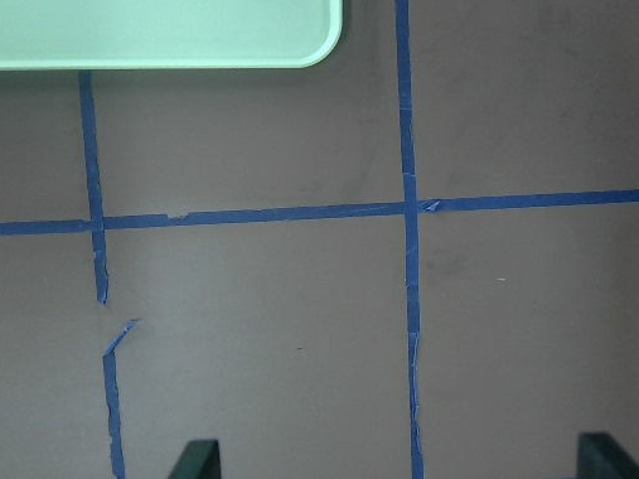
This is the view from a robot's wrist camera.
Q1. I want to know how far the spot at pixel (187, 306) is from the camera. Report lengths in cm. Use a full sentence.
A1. Seen from the camera, the spot at pixel (187, 306) lies at a depth of 47.0cm.

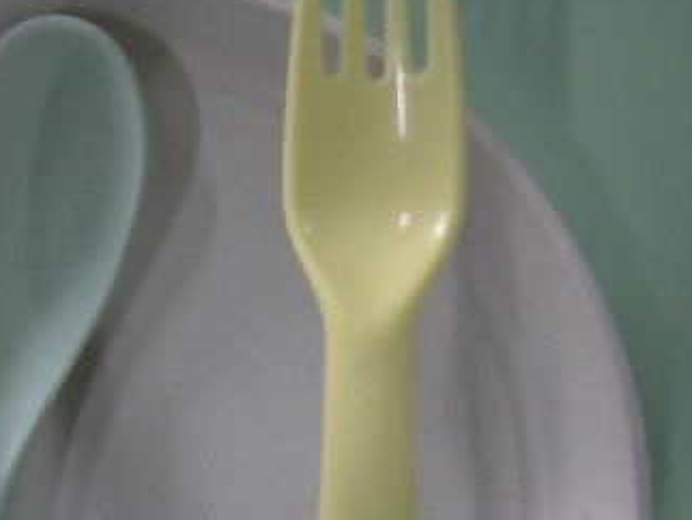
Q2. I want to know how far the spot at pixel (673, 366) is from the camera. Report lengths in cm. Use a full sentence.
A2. Seen from the camera, the spot at pixel (673, 366) lies at a depth of 19.8cm.

